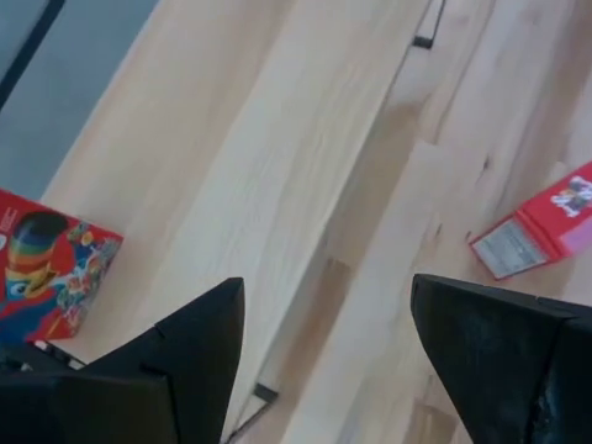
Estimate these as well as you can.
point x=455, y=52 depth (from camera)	437 mm
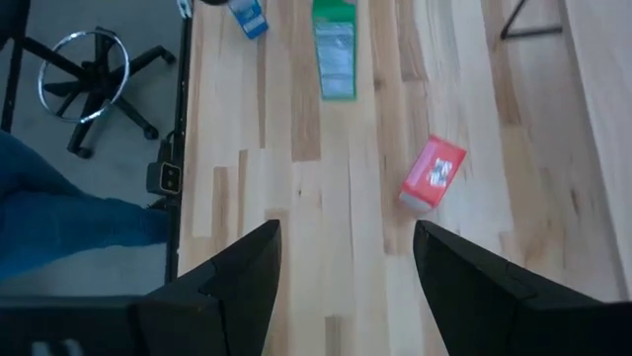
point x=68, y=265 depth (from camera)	1439 mm
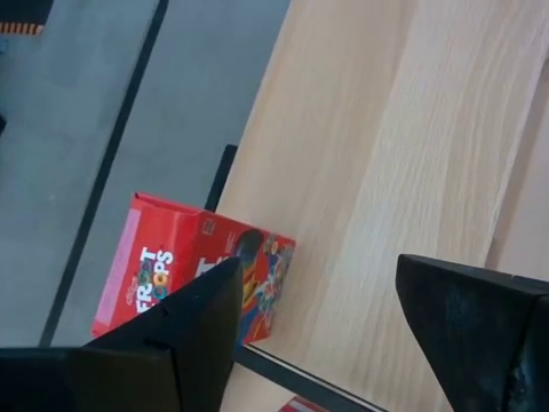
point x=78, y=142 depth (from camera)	1890 mm
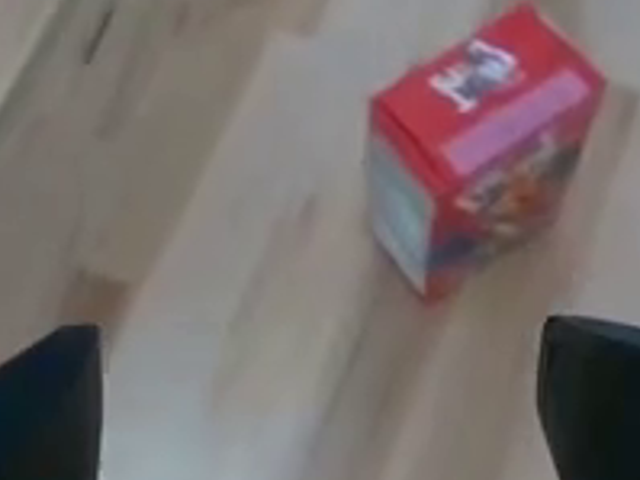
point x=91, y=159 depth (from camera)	495 mm
